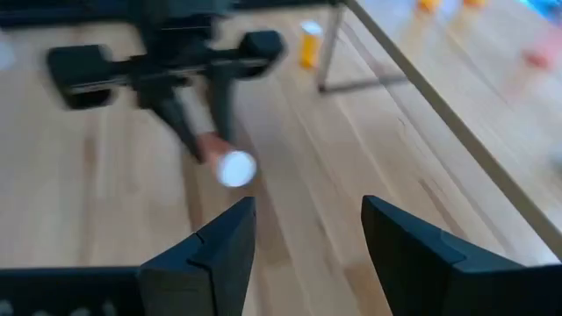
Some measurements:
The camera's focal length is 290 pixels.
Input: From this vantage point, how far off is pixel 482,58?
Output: Pixel 482,58 has a depth from the camera of 9.6 in.
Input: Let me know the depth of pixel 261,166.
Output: Pixel 261,166 is at a depth of 13.0 in.
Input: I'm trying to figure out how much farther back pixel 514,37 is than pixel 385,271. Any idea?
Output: From the camera, pixel 514,37 is more distant than pixel 385,271 by 7.2 in.
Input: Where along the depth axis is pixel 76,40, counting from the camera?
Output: The camera is separated from pixel 76,40 by 16.6 in.
